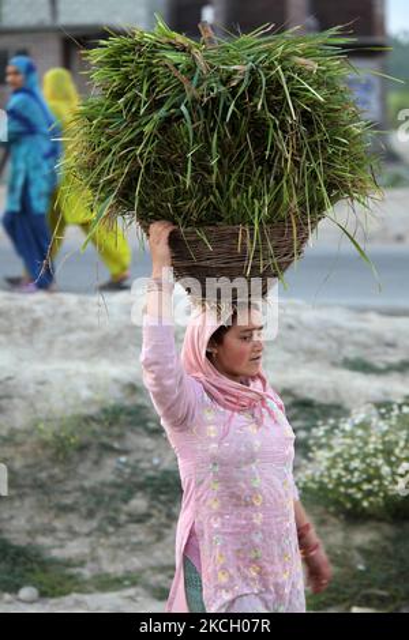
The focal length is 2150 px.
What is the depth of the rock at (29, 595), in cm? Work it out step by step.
Opposite edges: (17, 594), (39, 594)
Real size ≈ 9.0 cm
Apparent size = 39 - 17 = 22 px
Depth = focal length * real size / apparent size = 2150 * 9.0 / 22 = 879.5 cm
